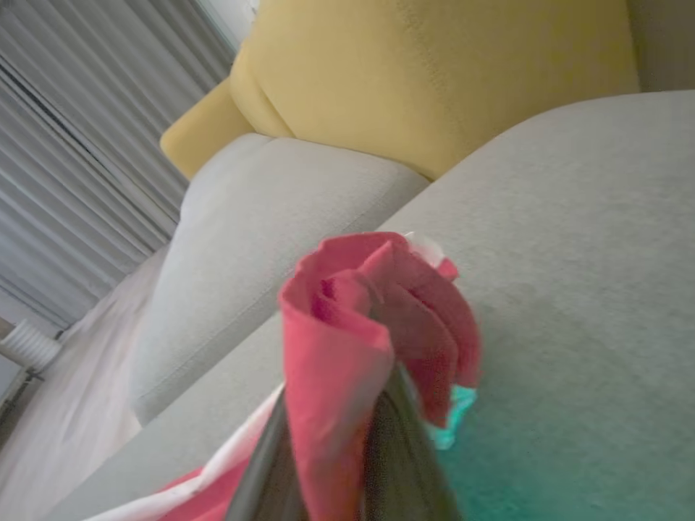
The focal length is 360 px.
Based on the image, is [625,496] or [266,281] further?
[266,281]

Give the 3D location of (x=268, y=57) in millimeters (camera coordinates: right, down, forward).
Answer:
(-209, -534, 977)

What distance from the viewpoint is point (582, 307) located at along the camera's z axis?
16.5 centimetres

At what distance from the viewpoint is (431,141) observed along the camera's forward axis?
500 mm

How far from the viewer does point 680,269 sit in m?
0.15

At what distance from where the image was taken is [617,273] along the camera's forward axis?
0.17 m

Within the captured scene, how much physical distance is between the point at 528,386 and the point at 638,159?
17.3 cm

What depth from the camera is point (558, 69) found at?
451 millimetres

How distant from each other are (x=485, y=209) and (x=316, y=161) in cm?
51.8

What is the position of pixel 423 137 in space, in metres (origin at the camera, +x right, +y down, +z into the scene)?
(0.104, -0.167, 0.503)

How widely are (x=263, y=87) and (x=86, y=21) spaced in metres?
2.42

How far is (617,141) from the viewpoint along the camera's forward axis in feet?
0.83

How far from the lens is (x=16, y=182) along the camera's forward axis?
2.85 meters

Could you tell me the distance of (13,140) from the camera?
2759 mm

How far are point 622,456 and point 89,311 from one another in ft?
13.18

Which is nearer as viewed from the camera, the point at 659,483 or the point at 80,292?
the point at 659,483

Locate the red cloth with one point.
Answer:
(342, 325)
